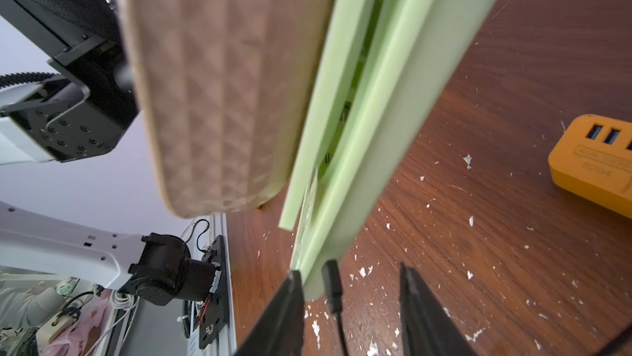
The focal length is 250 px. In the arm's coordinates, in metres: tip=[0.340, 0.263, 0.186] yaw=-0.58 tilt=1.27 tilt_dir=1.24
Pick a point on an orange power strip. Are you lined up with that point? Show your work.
Orange power strip: at (616, 162)
Where the gripper would land if it went straight down: (345, 285)
Gap right in the image ≈ 0.123 m
Gap up in the image ≈ 0.076 m
Image right, in the arm's axes = (cos(yaw), sin(yaw)) = (cos(-0.58), sin(-0.58)) = (0.836, -0.548)
Image up, in the arm's axes = (-sin(yaw), cos(yaw)) = (0.548, 0.836)
Move = gap right · image right + gap up · image up = 0.123 · (0.836, -0.548) + 0.076 · (0.548, 0.836) = (0.144, -0.004) m
Goal = tip + move = (0.340, 0.263) + (0.144, -0.004) = (0.484, 0.259) m
Distance to move = √(0.144² + (-0.004)²) = 0.144 m
Lined up (within 0.02 m)? 0.144 ≥ 0.02, so no
